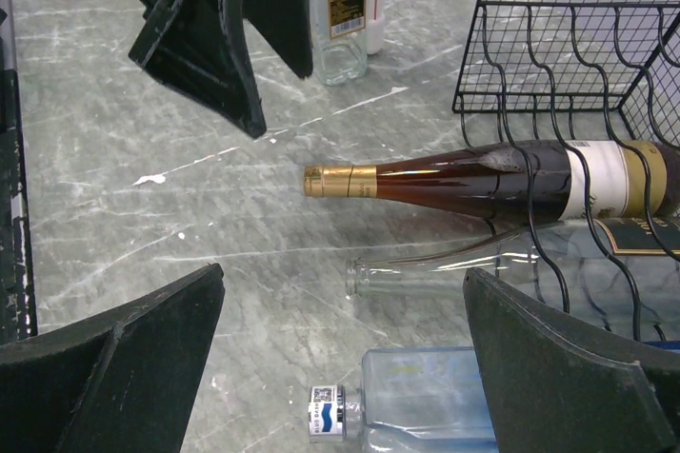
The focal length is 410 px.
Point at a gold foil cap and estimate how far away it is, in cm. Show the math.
Position in the image: (330, 181)
Endpoints: (304, 181), (376, 181)
Span in the image = 376 − 304 = 72 px
Physical span ≈ 6.2 cm
Depth = focal length × physical span ÷ span in the image = 410 × 6.2 ÷ 72 = 35.3 cm
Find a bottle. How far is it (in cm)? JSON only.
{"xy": [469, 181], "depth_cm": 34.4}
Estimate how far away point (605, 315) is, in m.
0.292
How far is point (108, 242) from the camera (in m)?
0.393
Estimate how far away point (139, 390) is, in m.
0.096
